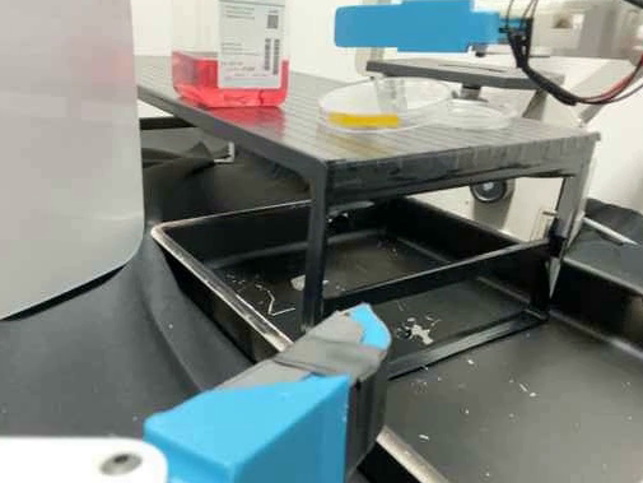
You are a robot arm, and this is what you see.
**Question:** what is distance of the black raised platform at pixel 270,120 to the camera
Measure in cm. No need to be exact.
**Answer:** 39 centimetres

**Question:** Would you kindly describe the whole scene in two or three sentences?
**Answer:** A black raised platform stands over a black tray, holding a labelled container of red liquid and clear round dishes, one with something yellow in it. A blue gripper part wrapped in grey tape reaches in from the bottom, and another blue part with wires nearby is at the upper right. Black cloth covers the surface on the left, beside a smooth light grey panel, and small pale scraps are scattered in the tray.

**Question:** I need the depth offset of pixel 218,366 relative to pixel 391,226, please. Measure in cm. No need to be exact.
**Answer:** -28 centimetres

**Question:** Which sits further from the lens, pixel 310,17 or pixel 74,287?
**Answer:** pixel 310,17

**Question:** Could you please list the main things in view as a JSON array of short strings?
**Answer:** ["bottle of red liquid with a white label", "clear dishes", "yellow item in a clear dish", "black raised platform", "black trays", "blue gripper parts", "grey tape", "wires", "black cloth", "light grey panel"]

